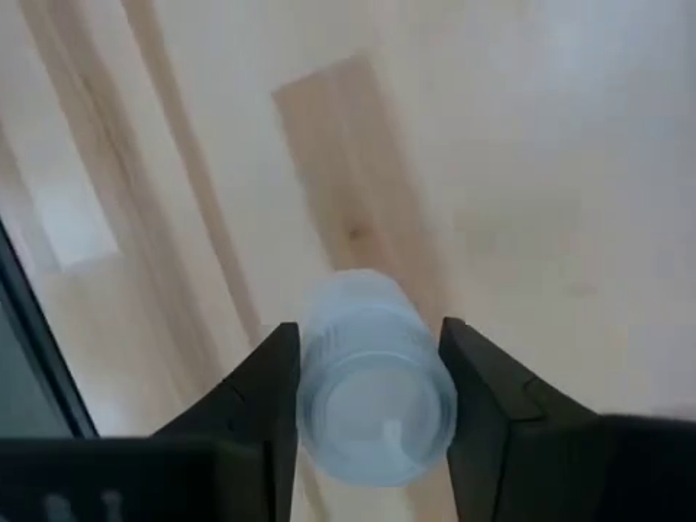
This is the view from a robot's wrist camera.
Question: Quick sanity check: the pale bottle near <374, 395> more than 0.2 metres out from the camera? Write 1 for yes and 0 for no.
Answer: 0

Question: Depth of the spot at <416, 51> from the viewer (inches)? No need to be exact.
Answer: 6

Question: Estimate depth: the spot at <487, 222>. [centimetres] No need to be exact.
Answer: 17

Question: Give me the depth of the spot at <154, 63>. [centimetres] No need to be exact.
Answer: 18

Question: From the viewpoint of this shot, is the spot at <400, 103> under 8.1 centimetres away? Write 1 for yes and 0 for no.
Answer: 0

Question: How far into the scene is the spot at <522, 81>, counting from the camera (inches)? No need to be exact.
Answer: 6

